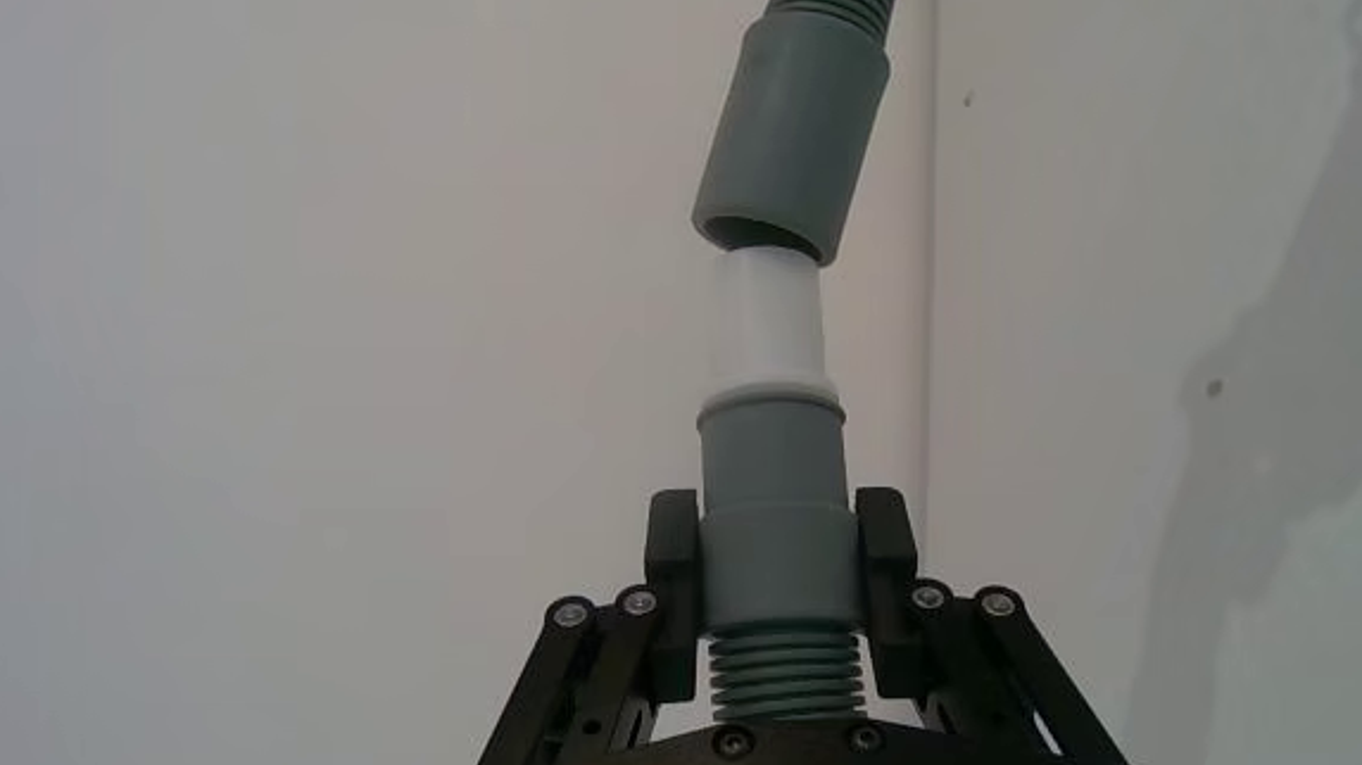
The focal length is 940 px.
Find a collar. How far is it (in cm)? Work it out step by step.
Pixel: (795, 136)
Opposite edges: (739, 57), (880, 98)
Apparent size = sqrt((880 - 739)^2 + (98 - 57)^2) = 147 px
True size ≈ 2.7 cm
Distance from the camera = focal length * true size / apparent size = 940 * 2.7 / 147 = 17.3 cm
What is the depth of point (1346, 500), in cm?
26.4
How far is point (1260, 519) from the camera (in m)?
0.29
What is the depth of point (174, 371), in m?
0.45
